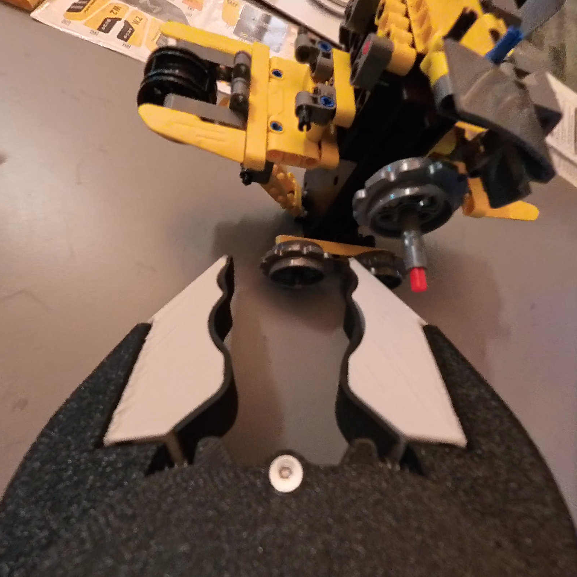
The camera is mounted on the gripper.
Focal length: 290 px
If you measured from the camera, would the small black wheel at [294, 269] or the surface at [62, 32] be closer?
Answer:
The small black wheel at [294, 269].
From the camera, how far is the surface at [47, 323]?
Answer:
13.5 centimetres.
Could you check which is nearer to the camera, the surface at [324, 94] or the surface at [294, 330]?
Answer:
The surface at [324, 94].
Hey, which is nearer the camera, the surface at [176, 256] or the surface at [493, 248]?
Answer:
The surface at [176, 256].
